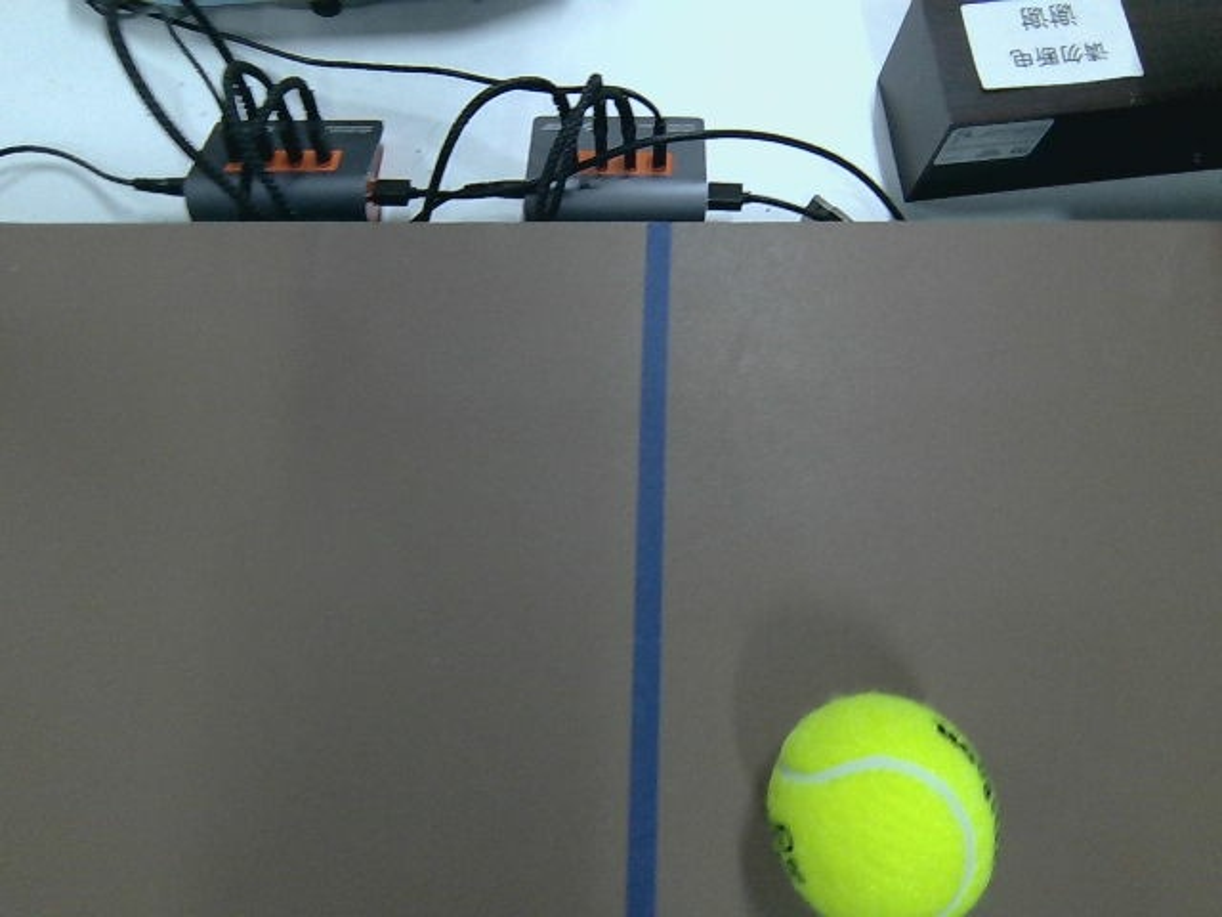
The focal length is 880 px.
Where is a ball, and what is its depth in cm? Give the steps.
Pixel: (881, 791)
Opposite edges: (768, 805), (995, 805)
Size in pixels = 995 - 768 = 227 px
Physical size ~ 6.4 cm
Depth = focal length * physical size / size in pixels = 880 * 6.4 / 227 = 24.8 cm
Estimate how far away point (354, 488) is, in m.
0.331
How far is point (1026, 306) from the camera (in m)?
0.348
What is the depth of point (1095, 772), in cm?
30.0
